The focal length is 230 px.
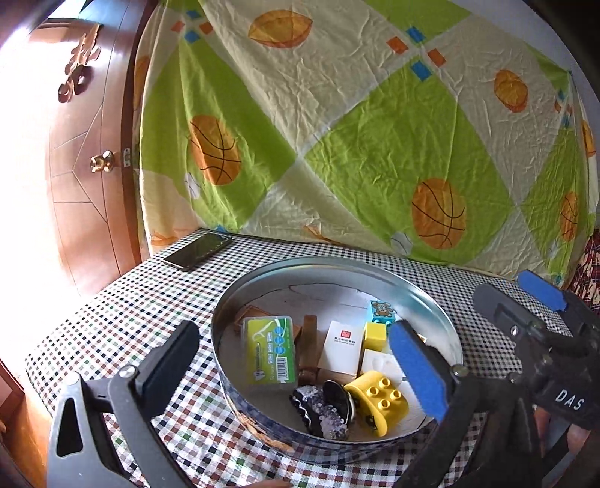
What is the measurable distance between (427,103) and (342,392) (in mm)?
499

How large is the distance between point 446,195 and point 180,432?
57.2 cm

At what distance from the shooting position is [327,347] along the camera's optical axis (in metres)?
0.224

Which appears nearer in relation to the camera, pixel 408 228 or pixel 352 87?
pixel 352 87

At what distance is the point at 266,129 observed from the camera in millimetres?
426

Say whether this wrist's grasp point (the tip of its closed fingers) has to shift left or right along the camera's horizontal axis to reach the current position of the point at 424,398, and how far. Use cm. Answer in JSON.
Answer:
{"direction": "right", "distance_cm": 5.1}

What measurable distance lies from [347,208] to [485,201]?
33.6cm

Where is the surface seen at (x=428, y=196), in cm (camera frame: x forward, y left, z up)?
(40.6, -28.2, 12.5)

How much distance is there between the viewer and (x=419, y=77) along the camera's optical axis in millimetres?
300

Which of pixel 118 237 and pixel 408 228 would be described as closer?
pixel 408 228

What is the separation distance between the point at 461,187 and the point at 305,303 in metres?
0.408

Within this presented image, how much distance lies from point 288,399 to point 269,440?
0.048 meters

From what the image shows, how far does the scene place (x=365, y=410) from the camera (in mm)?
157

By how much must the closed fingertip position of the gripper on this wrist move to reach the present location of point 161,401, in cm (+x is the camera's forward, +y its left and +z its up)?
(-6.7, 4.9, -2.0)

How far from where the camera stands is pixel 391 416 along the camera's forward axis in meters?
0.140

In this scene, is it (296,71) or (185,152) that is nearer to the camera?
(296,71)

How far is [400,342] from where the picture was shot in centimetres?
9.6

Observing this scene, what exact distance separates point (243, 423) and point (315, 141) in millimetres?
456

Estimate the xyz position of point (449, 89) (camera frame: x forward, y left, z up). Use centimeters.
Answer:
(29.2, -32.2, 34.3)

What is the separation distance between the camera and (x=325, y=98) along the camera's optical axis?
36.2 centimetres

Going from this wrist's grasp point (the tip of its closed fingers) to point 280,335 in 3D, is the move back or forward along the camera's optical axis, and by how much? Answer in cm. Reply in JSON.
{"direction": "forward", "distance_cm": 8.3}

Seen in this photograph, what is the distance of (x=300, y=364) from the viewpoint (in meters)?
0.200

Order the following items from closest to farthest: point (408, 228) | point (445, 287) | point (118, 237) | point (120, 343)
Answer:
point (120, 343), point (445, 287), point (408, 228), point (118, 237)

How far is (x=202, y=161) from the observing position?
0.453 metres

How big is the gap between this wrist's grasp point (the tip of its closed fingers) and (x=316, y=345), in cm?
11.3

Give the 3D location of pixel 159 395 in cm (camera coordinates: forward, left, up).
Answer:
(6.3, 4.9, -5.1)

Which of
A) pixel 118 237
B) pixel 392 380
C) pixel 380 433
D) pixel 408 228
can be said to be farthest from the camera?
pixel 118 237
